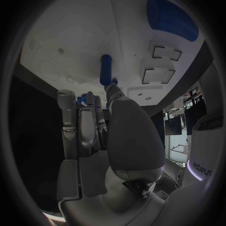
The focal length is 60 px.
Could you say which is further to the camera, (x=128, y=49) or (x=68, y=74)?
(x=68, y=74)

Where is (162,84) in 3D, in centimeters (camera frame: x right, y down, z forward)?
(15.2, -6.5, 14.3)

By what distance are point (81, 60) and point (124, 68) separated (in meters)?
0.080

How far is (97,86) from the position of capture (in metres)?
0.167

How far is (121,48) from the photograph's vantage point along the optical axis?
0.261ft

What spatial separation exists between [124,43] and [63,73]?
0.136m

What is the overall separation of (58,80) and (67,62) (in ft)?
0.277

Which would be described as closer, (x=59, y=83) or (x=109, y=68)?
(x=109, y=68)

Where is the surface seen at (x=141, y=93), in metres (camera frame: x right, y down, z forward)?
(0.100, -0.049, 0.191)

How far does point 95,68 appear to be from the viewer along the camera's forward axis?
10.2 cm

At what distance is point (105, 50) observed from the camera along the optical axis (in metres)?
0.073

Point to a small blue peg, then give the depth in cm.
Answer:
[106, 70], 7.5 cm

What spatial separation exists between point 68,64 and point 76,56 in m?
0.024

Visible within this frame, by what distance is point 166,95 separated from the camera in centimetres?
19.4

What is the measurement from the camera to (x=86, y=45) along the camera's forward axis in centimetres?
6.3

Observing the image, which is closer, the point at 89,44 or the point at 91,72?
the point at 89,44

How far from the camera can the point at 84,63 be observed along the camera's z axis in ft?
0.295

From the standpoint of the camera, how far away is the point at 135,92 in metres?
0.188
